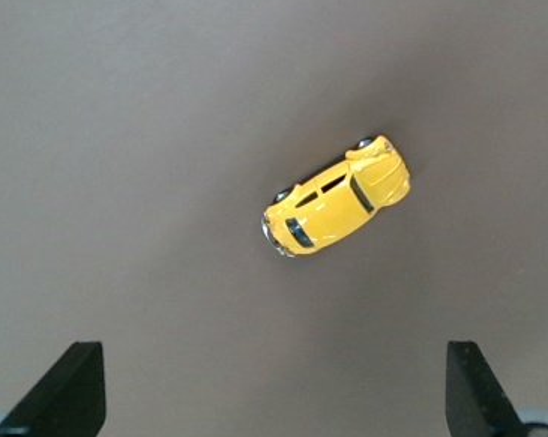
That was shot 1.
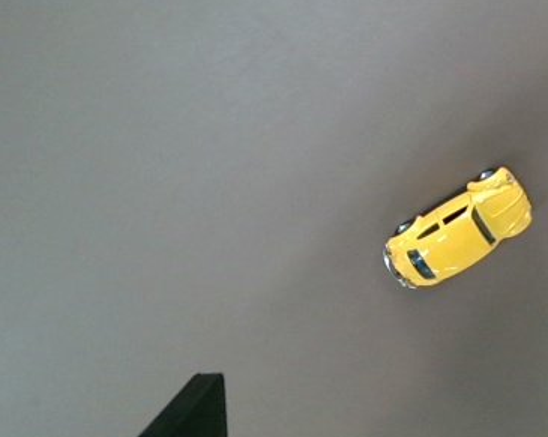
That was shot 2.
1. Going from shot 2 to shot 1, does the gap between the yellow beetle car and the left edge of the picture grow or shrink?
shrink
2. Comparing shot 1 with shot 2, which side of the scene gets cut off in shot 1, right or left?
left
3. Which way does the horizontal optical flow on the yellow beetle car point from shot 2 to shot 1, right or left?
left
